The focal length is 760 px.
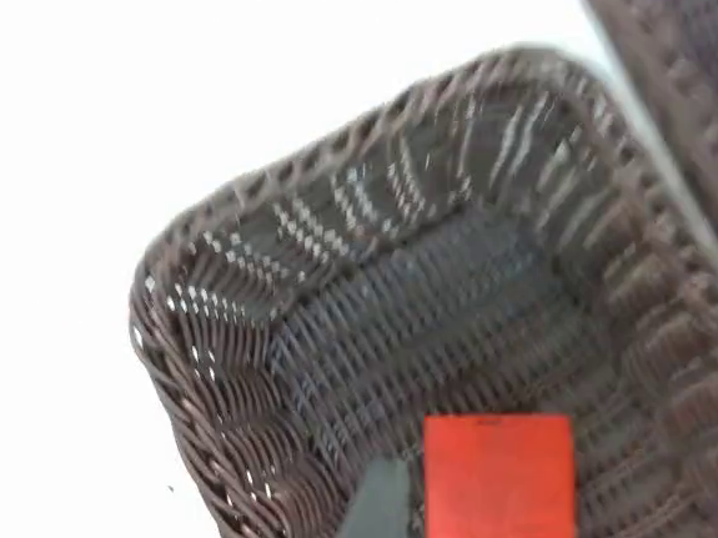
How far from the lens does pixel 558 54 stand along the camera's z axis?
281 mm

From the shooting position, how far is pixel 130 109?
1.163ft

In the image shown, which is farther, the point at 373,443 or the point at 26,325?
the point at 26,325

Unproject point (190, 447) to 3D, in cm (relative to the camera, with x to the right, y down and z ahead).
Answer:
(-5.9, 6.3, 26.5)

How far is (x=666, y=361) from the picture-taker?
289 mm

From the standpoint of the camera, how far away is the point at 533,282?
316 millimetres

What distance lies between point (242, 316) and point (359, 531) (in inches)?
8.82

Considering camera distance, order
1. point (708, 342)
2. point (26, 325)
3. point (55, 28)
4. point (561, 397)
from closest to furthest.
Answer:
point (708, 342)
point (561, 397)
point (26, 325)
point (55, 28)

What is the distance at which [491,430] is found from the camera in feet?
0.84

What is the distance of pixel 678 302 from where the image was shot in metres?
0.27

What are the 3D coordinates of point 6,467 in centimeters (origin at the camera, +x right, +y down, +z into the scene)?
(-15.0, 8.5, 32.6)

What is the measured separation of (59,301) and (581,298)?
0.739 ft

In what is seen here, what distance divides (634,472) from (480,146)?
0.469 feet

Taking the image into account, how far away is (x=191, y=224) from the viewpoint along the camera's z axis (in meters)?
0.28

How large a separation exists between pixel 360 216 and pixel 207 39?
0.401 feet

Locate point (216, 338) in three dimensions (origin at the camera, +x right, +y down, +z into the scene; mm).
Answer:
(-55, 27, 292)

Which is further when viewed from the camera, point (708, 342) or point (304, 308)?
point (304, 308)

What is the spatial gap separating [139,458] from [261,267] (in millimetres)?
101

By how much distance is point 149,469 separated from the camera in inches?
12.70

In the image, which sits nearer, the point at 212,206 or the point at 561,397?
the point at 212,206

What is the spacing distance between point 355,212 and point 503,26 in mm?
120

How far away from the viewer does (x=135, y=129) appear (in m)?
0.35

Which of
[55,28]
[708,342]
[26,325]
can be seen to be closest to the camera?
[708,342]
